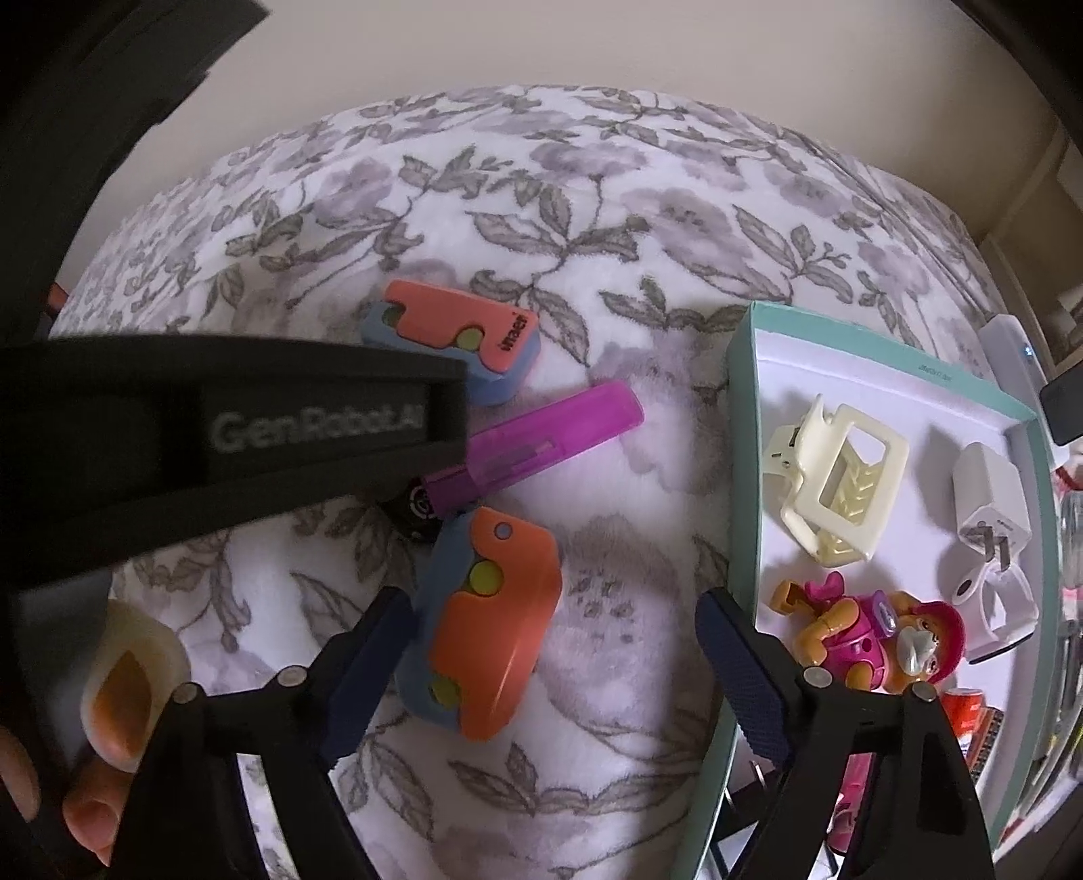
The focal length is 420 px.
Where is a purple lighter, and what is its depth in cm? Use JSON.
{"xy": [550, 435], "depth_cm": 13.7}
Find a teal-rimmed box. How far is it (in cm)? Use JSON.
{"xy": [803, 325], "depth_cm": 13.6}
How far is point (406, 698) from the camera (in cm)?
10.9
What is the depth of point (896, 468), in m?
0.109
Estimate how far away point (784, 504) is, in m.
0.127
